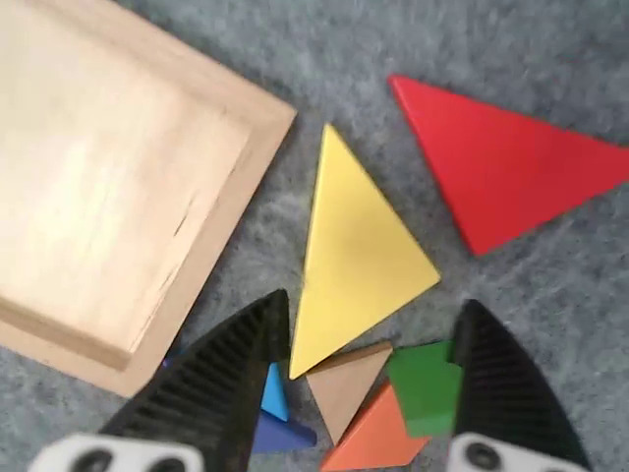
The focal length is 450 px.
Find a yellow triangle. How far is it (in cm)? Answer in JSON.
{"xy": [368, 267], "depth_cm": 15.8}
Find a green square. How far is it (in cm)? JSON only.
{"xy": [427, 383], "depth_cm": 16.1}
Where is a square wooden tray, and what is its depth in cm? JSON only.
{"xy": [139, 147], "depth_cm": 14.8}
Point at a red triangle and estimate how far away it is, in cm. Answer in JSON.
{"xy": [512, 171], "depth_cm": 14.9}
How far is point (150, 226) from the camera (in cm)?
15.6
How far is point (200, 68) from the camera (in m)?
0.14
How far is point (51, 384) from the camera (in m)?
0.17
